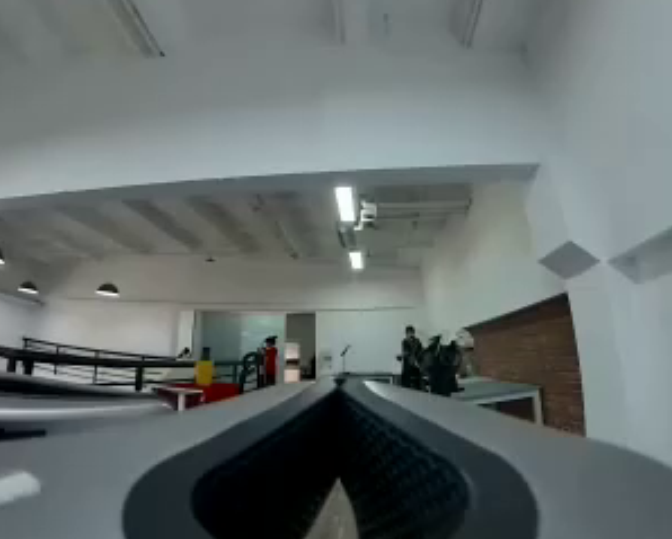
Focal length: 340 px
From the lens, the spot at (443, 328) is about 19.3 feet away.
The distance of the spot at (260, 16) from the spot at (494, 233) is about 9.5 feet.
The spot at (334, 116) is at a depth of 6.5 feet.
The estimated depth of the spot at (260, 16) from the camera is 6.6 feet.
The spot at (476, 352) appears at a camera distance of 14.3 feet.
